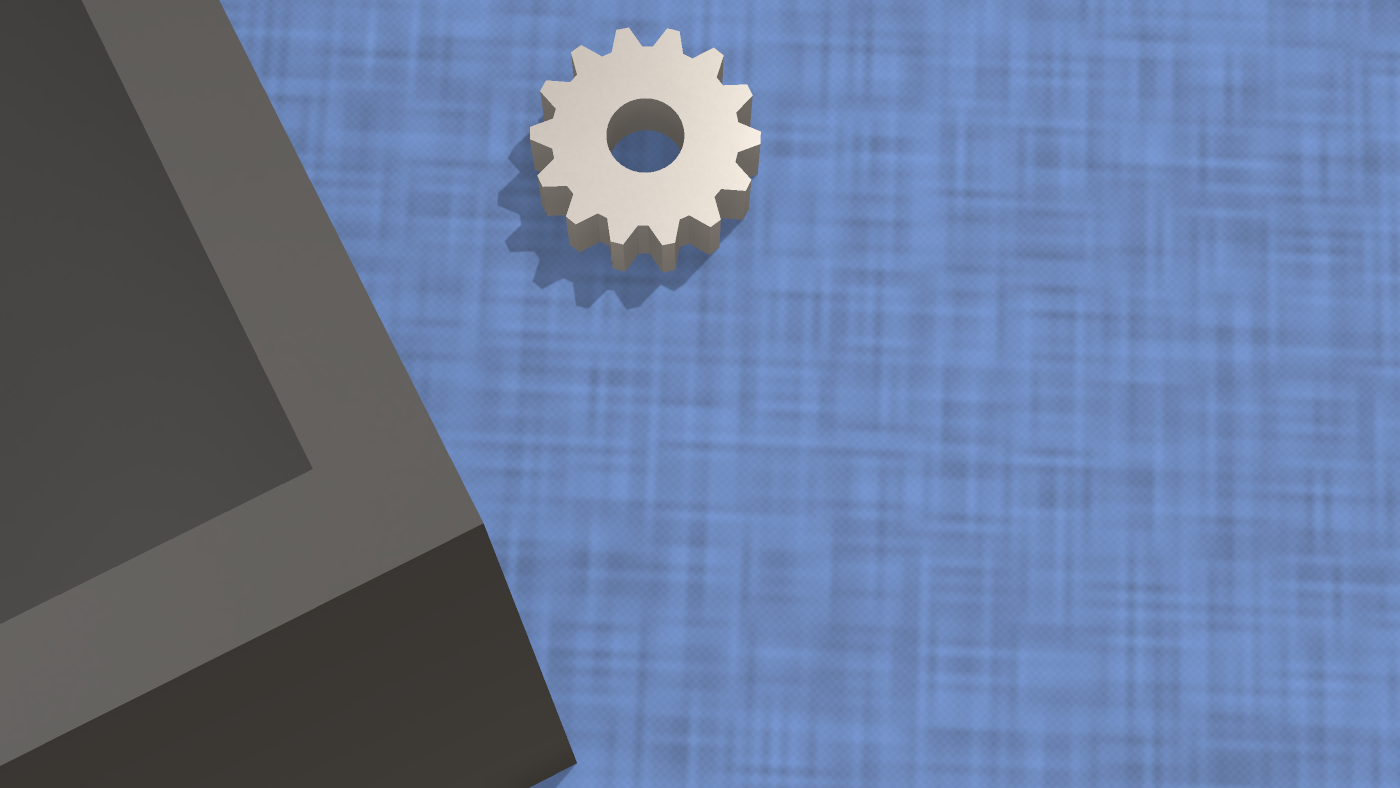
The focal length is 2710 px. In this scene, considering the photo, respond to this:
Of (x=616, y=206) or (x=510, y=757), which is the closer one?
(x=510, y=757)

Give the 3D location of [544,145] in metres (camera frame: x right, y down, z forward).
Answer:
(-0.026, -0.041, 0.449)

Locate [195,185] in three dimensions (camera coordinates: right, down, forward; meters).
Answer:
(-0.044, -0.018, 0.235)

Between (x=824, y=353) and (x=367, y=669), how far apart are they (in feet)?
0.67

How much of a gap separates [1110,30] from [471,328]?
12.3 centimetres

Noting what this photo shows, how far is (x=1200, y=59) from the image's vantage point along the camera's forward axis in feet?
1.55

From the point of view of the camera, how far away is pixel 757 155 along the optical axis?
0.46 metres

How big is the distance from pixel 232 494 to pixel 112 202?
2.18 inches

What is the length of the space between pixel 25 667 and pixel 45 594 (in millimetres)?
226

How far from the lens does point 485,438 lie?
45.5 centimetres

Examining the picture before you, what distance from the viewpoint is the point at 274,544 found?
8.98 inches

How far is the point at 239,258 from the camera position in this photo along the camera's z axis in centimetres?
23.4

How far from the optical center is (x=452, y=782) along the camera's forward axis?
385mm

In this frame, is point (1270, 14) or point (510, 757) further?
point (1270, 14)

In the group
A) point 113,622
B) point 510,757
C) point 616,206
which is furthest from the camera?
point 616,206

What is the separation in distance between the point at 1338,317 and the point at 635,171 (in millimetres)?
122

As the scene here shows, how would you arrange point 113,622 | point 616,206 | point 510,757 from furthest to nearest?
point 616,206 > point 510,757 > point 113,622

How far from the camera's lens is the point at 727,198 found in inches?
17.82

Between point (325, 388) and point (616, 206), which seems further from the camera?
point (616, 206)

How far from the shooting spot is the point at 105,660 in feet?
0.74

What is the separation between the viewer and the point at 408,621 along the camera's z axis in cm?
25.3

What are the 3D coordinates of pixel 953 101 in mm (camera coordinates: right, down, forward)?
(44, -51, 469)
